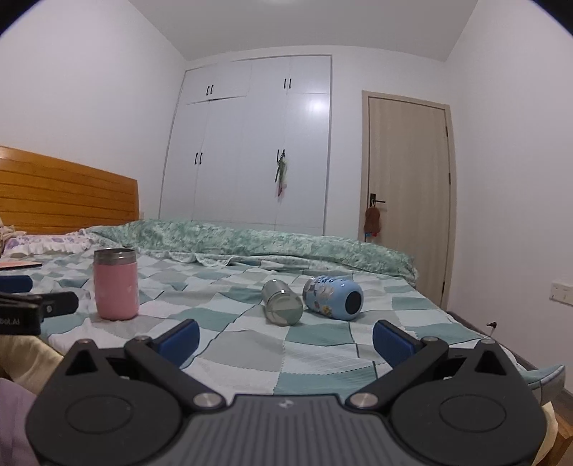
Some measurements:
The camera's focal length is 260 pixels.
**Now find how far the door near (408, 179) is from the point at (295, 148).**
108.9 centimetres.

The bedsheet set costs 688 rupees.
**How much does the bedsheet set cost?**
688 rupees

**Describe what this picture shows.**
A black gripper faces a bed in a white-walled room, with pink, grey and blue cup-like objects resting on the bed and a wardrobe and door behind it.

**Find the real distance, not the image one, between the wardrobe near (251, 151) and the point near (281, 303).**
229.8 centimetres.

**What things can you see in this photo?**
A bed with a checked cover, three rounded cup-like objects, a white wardrobe, a wooden door and a black gripper.

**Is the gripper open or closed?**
The gripper is open.

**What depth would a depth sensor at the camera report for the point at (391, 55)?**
211.6 centimetres.

